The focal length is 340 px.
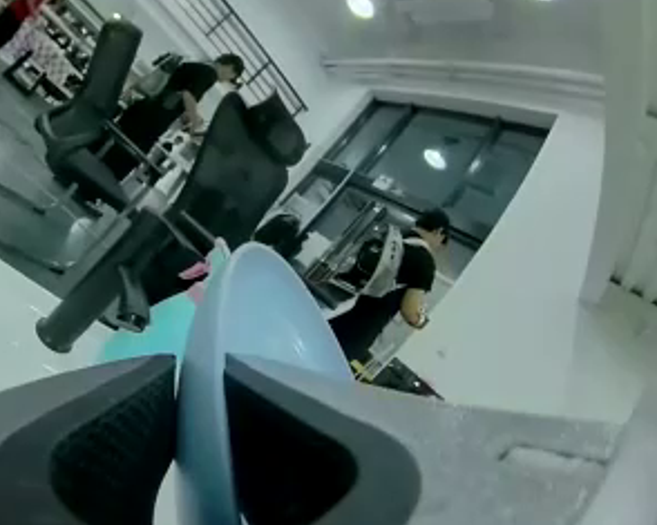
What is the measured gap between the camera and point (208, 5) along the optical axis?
4459 mm

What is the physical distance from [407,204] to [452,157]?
3.250ft

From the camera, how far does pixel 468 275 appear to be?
378.2 cm

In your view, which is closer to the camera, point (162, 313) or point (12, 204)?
point (162, 313)

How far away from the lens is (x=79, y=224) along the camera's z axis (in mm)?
1586

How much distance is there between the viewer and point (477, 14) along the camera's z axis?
164.89 inches

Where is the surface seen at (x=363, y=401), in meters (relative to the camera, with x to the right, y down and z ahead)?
(0.009, 0.033, 0.086)

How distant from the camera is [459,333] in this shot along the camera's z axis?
3.544 metres

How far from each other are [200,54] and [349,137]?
120.30 inches

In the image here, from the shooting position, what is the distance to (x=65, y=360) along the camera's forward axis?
28.0cm

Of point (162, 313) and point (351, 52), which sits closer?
point (162, 313)

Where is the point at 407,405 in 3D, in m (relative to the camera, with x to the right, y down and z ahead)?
(0.020, 0.033, 0.084)

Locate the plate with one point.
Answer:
(229, 483)

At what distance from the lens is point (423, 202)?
4770 millimetres

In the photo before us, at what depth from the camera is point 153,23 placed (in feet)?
12.925

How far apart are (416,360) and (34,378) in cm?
362.2

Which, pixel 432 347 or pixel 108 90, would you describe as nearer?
pixel 108 90

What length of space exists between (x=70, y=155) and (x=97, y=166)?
0.263 m
